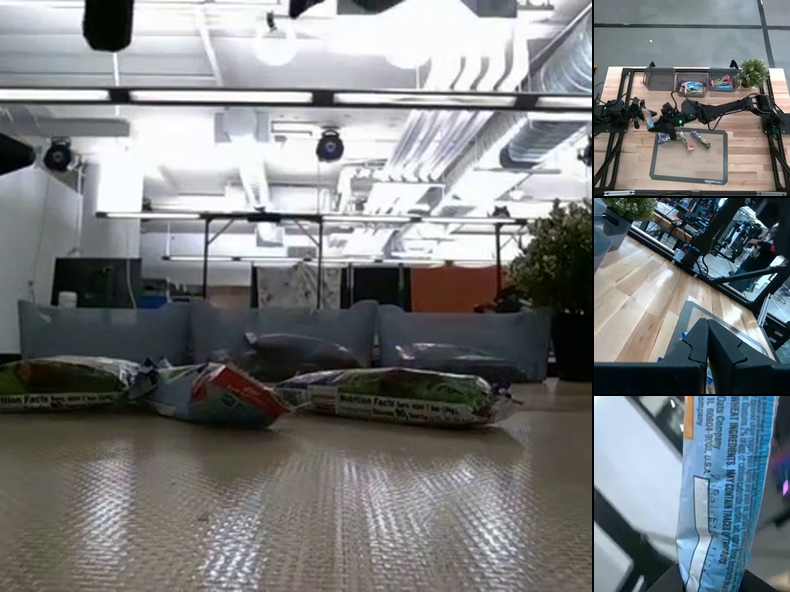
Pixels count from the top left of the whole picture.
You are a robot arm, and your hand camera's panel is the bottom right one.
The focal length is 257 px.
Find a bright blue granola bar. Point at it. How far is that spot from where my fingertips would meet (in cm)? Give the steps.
Where the fingertips would meet: at (704, 573), depth: about 10.9 cm
Bright blue granola bar: at (726, 489), depth: about 6.6 cm
Forward = object depth - fingertip depth = 6.6 - 10.9 = -4.3 cm
Right of the fingertips: about 0.2 cm
Down from the fingertips: about -2.9 cm
Straight-line distance = sqrt(forward^2 + right^2 + down^2) = sqrt((-4.3)^2 + 0.2^2 + (-2.9)^2) = 5.2 cm
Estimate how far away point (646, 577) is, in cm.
45.7
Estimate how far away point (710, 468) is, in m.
0.065
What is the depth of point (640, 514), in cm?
331.5
